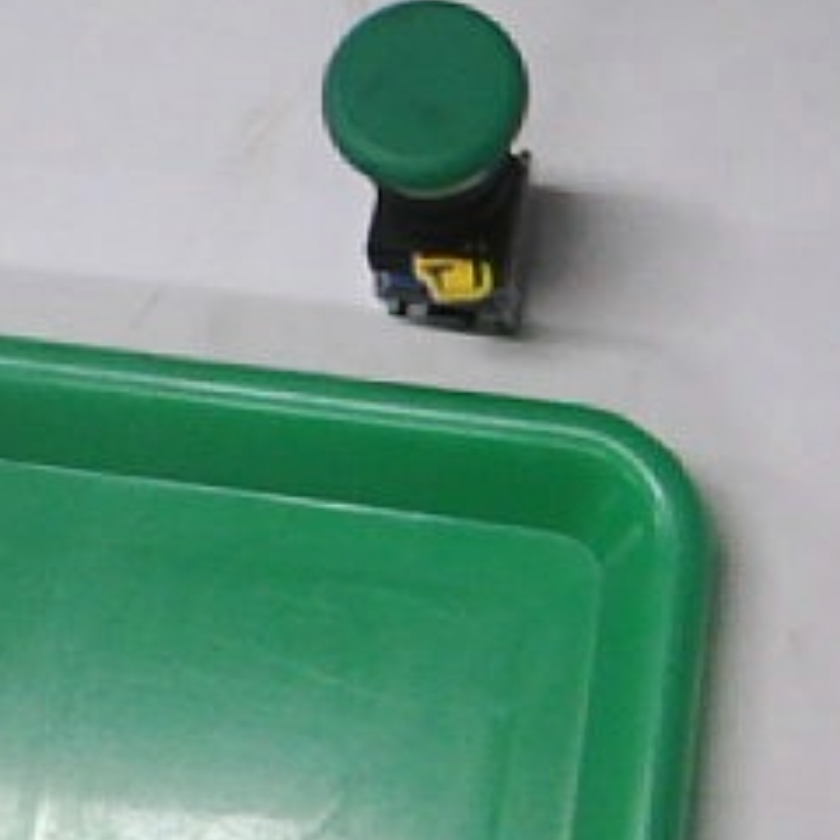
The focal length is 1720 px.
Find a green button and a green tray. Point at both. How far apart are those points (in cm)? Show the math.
Green button: at (428, 78), depth ≈ 31.6 cm
Green tray: at (295, 677), depth ≈ 35.8 cm
Gap in the image plane ≈ 11.9 cm
Depth gap = 35.8 - 31.6 = 4.2 cm
Distance = √(gap in the image plane² + depth gap²) = √(11.9² + 4.2²) = 12.6 cm
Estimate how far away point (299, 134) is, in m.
0.401
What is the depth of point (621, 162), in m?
0.393
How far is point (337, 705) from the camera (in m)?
0.356
